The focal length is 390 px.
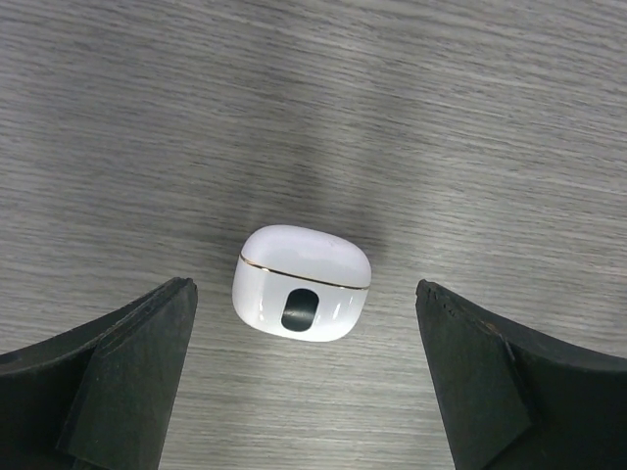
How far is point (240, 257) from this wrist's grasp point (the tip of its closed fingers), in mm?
28

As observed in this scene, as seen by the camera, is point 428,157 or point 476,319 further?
point 428,157

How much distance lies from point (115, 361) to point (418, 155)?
0.437ft

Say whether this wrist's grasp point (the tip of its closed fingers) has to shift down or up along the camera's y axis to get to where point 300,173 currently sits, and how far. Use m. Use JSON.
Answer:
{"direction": "up", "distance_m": 0.044}

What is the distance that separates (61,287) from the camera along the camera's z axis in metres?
0.162

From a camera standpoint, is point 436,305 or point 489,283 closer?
point 436,305

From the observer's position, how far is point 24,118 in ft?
0.469

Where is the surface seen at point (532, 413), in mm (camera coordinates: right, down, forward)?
(40, 33, 71)

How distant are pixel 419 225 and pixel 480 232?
0.029 meters

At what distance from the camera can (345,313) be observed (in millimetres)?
154

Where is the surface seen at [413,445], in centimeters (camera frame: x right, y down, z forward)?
(5.4, 11.2, 20.6)

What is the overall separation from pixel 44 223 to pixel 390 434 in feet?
0.630

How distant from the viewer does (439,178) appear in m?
0.166

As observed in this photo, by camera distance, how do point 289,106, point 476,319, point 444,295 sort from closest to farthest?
point 476,319 < point 444,295 < point 289,106

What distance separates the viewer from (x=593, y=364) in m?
0.065

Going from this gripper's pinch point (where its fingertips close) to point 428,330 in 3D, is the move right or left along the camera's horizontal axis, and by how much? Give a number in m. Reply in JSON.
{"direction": "right", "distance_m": 0.043}

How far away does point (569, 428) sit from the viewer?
0.062m

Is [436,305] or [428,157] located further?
[428,157]

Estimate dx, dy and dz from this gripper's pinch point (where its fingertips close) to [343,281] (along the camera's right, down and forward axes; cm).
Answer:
(1.5, -0.1, 0.1)

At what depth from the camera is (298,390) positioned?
189 mm

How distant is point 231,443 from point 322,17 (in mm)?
199

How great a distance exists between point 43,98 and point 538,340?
178 millimetres

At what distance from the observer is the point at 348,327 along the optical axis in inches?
6.21

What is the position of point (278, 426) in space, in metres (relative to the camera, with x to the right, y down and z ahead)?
(-0.018, 0.096, 0.194)

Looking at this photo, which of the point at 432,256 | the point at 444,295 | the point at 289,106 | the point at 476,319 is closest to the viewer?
the point at 476,319

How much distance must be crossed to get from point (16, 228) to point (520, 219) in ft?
0.710

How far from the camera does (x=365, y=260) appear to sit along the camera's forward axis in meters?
0.157
